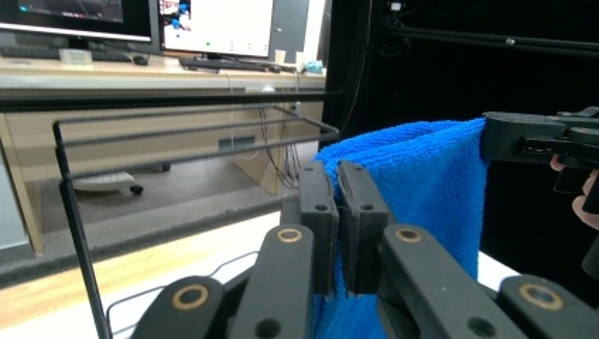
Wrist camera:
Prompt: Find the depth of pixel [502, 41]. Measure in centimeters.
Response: About 106.3 cm.

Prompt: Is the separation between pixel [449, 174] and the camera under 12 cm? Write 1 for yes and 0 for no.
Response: 0

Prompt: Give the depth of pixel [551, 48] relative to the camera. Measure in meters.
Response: About 0.963 m.

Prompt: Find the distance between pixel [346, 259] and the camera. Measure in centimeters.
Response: About 8.2 cm.

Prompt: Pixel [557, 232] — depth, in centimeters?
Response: About 105.4 cm.

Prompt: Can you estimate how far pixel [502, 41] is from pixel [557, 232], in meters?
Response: About 0.693 m.

